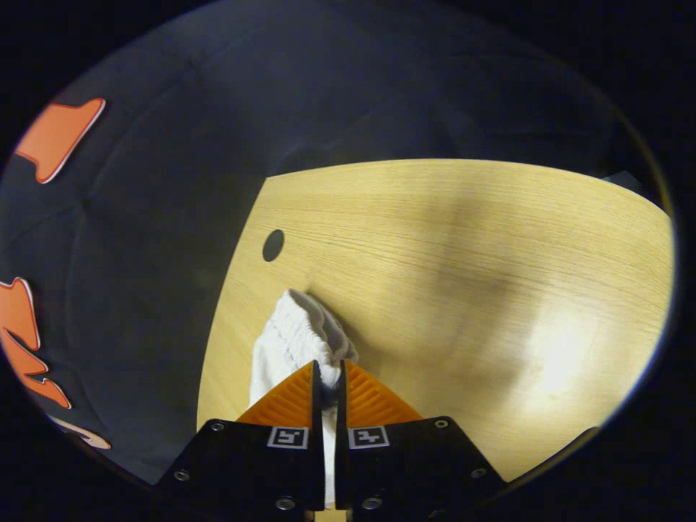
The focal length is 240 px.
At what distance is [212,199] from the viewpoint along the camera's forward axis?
1.177ft

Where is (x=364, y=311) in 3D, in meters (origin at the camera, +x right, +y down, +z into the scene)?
(0.016, 0.053, 0.211)

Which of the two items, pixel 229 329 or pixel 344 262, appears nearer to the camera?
pixel 344 262

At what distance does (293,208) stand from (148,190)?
24.7 cm

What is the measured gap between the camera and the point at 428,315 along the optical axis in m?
0.176

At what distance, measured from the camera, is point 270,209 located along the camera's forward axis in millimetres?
382

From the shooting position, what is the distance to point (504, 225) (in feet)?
0.530

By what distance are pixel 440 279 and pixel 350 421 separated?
5.62 inches

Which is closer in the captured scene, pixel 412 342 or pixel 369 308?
pixel 412 342

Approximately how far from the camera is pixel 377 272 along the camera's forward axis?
0.717 ft

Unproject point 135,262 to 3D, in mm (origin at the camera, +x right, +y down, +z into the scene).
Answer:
(-332, 0, 251)

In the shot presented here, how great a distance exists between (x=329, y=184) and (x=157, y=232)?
0.954 feet

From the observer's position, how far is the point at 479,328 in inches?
5.84

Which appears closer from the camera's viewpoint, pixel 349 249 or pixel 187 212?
pixel 349 249

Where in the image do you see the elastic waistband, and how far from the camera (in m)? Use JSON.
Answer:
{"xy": [306, 333], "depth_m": 0.157}

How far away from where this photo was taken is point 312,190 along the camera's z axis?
1.085 feet

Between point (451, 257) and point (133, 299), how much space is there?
446 mm

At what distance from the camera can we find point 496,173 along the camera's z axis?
177 millimetres
